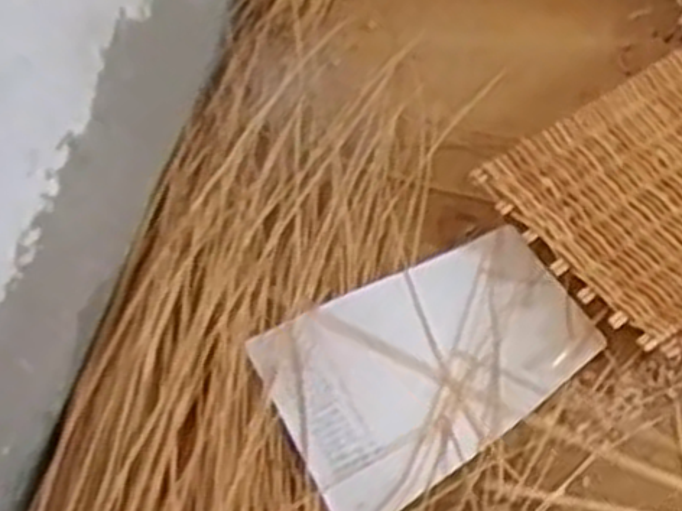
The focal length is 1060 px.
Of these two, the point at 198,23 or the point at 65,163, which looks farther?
the point at 198,23

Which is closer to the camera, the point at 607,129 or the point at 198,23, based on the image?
the point at 607,129

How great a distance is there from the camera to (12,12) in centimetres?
106.8

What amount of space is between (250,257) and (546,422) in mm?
404

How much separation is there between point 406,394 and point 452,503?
0.425 ft

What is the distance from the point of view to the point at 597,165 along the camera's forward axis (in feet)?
4.158

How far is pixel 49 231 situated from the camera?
1.160 metres

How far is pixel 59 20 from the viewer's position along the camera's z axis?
1147 mm

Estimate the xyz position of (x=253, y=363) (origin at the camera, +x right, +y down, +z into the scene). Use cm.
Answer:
(-8.8, 11.4, 119.2)

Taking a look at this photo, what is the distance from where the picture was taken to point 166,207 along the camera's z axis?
4.438 ft

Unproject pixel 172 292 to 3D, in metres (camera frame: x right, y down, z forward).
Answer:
(-0.182, 0.039, 1.265)

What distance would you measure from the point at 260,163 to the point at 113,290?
25.0cm

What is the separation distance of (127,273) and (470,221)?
0.400 meters

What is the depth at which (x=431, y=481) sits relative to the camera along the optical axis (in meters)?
1.100

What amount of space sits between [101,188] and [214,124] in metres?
0.240

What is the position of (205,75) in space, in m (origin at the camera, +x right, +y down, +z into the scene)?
(-0.177, -0.246, 1.491)

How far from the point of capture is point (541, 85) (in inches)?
57.10

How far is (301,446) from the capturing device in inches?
44.36

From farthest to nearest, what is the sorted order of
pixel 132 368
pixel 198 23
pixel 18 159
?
1. pixel 198 23
2. pixel 132 368
3. pixel 18 159

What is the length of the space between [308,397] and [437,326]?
161 millimetres

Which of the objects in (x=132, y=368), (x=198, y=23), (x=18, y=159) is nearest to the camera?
(x=18, y=159)

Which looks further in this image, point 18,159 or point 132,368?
point 132,368

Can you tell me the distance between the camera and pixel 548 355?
45.41 inches
